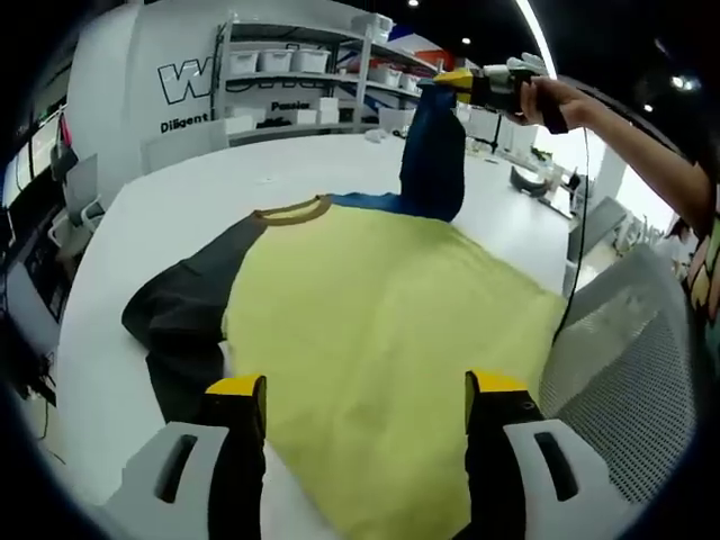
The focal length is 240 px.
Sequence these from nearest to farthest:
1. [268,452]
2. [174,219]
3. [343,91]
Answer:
[268,452]
[174,219]
[343,91]

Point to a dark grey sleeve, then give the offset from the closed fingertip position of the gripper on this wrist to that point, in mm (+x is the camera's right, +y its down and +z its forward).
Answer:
[180,321], offset (-147, -9, 23)

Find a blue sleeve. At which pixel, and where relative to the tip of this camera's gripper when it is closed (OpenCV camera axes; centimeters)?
(433, 158), offset (9.8, -20.7, 17.4)

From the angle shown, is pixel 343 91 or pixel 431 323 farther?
pixel 343 91

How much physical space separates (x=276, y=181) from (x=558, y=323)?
56.9 cm

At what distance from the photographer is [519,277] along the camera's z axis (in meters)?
0.288

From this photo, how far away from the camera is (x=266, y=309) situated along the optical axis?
0.204 m

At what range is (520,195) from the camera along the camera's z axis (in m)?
0.679

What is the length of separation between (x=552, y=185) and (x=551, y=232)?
0.839 metres

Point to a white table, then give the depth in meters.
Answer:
(169, 191), 0.434 meters

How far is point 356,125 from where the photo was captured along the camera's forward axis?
2293 mm

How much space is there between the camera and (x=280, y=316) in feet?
0.658

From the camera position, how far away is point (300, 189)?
0.442 meters

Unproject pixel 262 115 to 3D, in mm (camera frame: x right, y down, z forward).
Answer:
(-1012, -1523, 1824)

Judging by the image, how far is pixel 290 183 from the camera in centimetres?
46.8

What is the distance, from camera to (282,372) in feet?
0.523

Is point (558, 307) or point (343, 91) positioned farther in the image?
point (343, 91)

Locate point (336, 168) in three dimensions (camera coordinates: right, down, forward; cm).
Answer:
(-7.5, -26.7, 58.3)

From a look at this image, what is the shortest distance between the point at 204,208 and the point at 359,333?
37.5 cm
